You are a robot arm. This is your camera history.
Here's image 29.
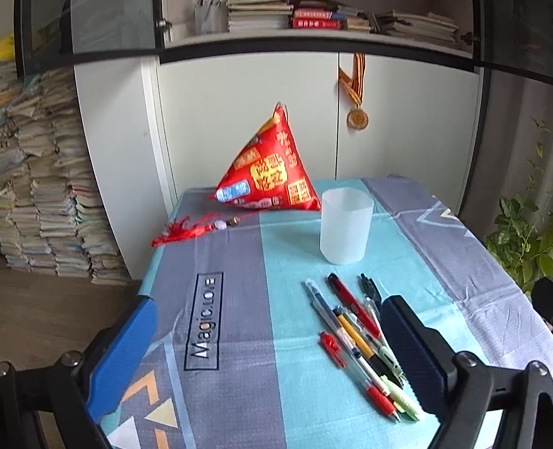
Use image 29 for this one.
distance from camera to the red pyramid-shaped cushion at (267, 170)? About 49.5 centimeters
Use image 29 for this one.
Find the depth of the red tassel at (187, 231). About 49.1 centimeters
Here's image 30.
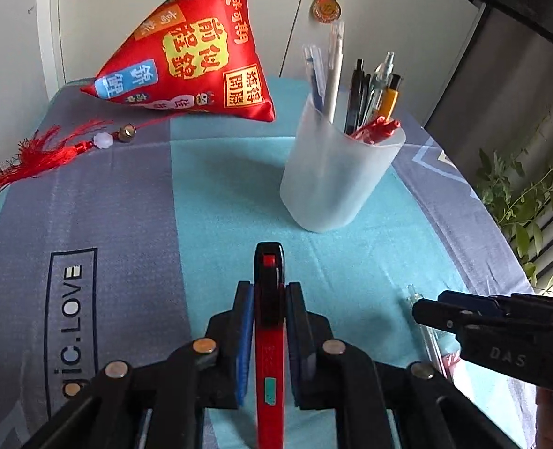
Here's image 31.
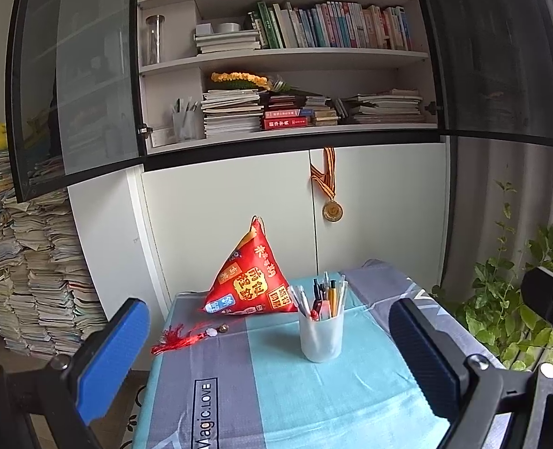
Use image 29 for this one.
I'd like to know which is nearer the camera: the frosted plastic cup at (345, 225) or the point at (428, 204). The frosted plastic cup at (345, 225)
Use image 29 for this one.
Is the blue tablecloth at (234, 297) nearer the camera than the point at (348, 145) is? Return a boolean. True
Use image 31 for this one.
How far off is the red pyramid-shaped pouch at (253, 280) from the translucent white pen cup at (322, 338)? About 18.5 centimeters
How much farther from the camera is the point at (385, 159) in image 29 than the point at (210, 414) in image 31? 52.2 centimeters
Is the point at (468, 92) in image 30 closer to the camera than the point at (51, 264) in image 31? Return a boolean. True
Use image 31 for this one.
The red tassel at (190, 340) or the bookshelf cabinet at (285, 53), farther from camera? The bookshelf cabinet
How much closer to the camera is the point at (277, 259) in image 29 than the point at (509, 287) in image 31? 11.4 centimeters
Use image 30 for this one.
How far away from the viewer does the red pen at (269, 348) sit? About 11.2 centimeters
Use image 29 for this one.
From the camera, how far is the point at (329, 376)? About 26.9 centimeters
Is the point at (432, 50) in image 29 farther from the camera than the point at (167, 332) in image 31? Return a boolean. True
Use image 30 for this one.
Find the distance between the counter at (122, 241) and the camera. About 18.8 centimeters
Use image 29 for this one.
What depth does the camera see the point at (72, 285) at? About 108.7 centimeters
